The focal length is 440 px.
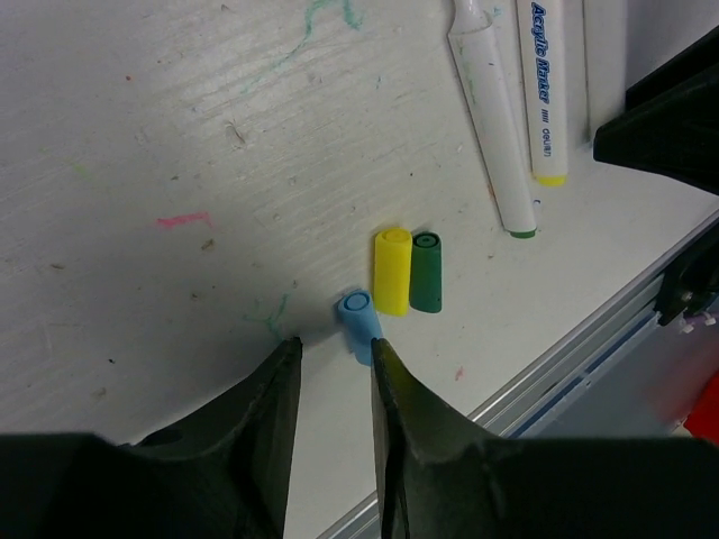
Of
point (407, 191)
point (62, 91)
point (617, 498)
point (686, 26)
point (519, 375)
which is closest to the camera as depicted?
point (617, 498)

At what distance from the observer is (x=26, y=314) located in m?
0.098

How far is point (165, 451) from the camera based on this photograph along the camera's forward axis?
0.064 metres

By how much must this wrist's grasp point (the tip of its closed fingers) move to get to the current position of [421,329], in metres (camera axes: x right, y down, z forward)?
(0.032, 0.000, 0.040)

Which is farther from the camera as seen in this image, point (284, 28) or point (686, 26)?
point (686, 26)

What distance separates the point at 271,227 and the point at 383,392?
5.4cm

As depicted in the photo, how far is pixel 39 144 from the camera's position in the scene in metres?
0.084

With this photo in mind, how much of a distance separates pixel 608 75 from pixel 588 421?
1.115ft

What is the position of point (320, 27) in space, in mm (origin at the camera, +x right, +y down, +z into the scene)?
(-11, -58, 103)

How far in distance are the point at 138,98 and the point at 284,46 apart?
34mm

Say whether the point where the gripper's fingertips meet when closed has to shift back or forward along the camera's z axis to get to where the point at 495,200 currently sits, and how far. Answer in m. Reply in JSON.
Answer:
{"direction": "forward", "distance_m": 0.025}

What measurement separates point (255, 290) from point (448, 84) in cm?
8.5

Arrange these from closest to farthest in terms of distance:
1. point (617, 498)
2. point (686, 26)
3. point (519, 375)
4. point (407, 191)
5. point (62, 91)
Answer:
point (617, 498)
point (62, 91)
point (407, 191)
point (686, 26)
point (519, 375)

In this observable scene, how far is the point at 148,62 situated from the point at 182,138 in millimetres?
16

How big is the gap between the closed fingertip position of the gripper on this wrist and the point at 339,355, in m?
0.019

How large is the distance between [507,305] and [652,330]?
0.231 meters

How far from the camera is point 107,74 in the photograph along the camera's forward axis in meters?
0.085

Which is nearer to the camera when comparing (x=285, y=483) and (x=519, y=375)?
(x=285, y=483)

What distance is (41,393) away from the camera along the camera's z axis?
10.9 centimetres

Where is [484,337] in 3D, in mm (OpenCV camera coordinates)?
(61, 33, 224)

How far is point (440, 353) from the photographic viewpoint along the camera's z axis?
8.18 inches

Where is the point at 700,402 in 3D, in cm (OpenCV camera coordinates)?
(56.5, 21.9, 73.2)

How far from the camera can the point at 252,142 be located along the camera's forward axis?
0.107 m

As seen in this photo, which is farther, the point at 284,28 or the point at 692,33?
the point at 692,33

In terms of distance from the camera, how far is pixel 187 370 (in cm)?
13.0

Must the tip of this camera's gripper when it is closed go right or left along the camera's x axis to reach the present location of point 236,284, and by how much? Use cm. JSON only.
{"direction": "left", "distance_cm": 2.9}

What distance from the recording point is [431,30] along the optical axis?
12.0 centimetres
